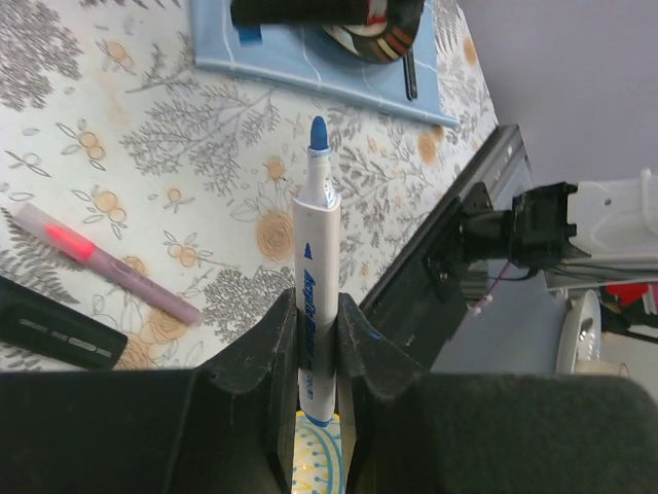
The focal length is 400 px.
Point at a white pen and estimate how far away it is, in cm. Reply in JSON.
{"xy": [316, 205], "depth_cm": 9.8}
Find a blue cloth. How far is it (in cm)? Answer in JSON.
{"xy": [295, 57], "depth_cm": 34.2}
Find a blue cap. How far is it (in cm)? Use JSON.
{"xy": [319, 128], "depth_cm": 9.2}
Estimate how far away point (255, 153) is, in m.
0.315
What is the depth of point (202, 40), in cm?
27.9
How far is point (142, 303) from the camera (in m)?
0.249
